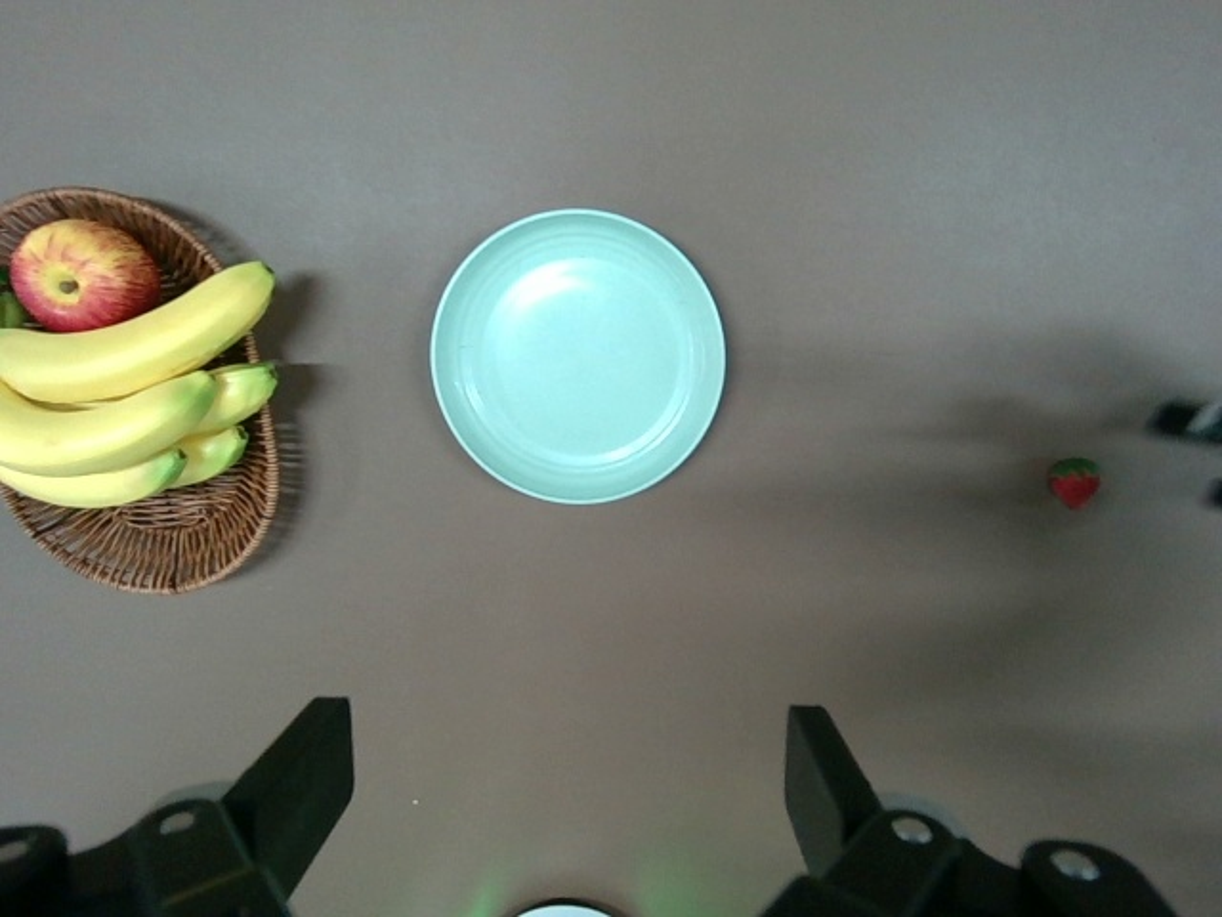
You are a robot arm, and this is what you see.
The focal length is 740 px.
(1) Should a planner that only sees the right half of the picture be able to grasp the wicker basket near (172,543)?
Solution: no
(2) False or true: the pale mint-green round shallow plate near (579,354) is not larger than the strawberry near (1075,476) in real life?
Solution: false
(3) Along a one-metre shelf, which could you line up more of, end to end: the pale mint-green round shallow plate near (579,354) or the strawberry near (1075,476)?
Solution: the strawberry
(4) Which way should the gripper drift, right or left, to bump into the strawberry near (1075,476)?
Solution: right
